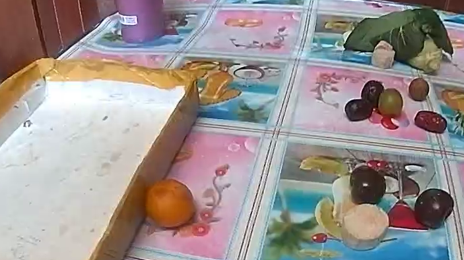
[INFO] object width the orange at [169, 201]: 3.2 centimetres
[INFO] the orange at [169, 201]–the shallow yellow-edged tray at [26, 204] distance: 12.8 centimetres
